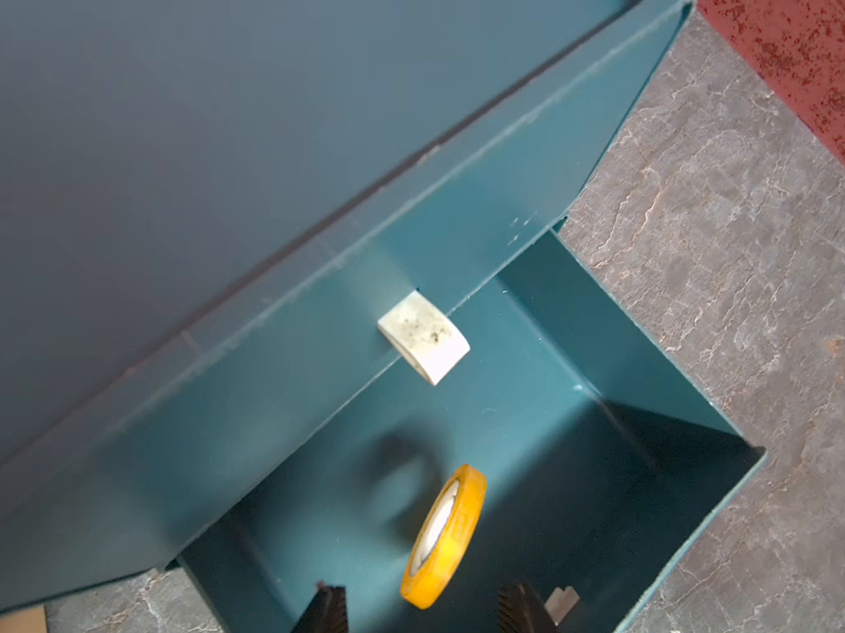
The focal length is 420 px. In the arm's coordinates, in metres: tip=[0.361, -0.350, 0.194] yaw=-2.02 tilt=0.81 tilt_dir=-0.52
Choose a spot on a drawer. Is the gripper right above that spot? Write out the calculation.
Drawer: pixel (611, 459)
Where the gripper would land: (412, 576)
Gap right in the image ≈ 0.105 m
Gap up in the image ≈ 0.046 m
Image right, in the arm's axes = (cos(yaw), sin(yaw)) = (cos(-2.02), sin(-2.02)) = (-0.434, -0.901)
Image up, in the arm's axes = (-sin(yaw), cos(yaw)) = (0.901, -0.434)
Move = gap right × image right + gap up × image up = 0.105 × (-0.434, -0.901) + 0.046 × (0.901, -0.434) = (-0.004, -0.115) m
Target = tip + move = (0.361, -0.350) + (-0.004, -0.115) = (0.357, -0.465) m
Length of the move = √((-0.004)² + (-0.115)²) = 0.115 m
Lined up (within 0.02 m)? 0.115 ≥ 0.02, so no
